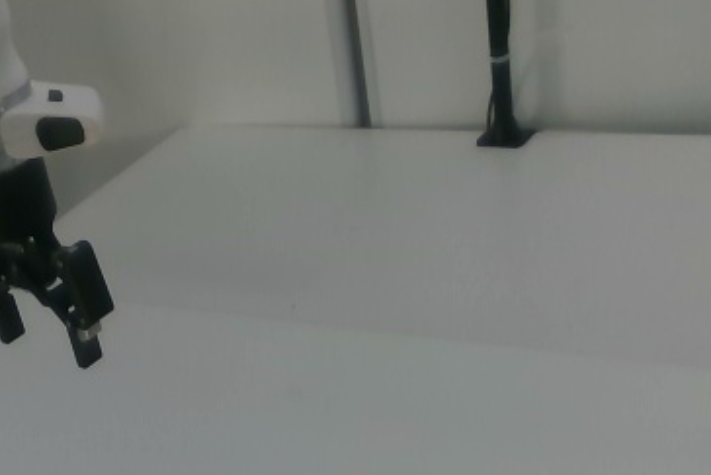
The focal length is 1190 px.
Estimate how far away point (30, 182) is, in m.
0.845
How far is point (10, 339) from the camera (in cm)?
96.9
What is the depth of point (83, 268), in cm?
85.9
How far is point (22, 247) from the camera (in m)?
0.872
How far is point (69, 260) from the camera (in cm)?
84.9
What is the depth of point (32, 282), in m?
0.878
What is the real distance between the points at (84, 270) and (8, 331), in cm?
13.5
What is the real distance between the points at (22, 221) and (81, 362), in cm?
12.1
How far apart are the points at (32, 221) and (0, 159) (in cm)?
5.6
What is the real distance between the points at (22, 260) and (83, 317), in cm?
6.4
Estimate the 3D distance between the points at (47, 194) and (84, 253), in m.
0.052
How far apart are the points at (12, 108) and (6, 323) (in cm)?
21.2
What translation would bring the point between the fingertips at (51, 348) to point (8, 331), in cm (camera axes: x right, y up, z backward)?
-3.8, 1.5, -1.8
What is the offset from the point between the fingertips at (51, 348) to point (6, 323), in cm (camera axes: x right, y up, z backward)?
-3.9, 2.1, -1.5
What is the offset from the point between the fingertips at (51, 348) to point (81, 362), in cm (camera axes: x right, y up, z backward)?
2.9, -1.2, 3.8
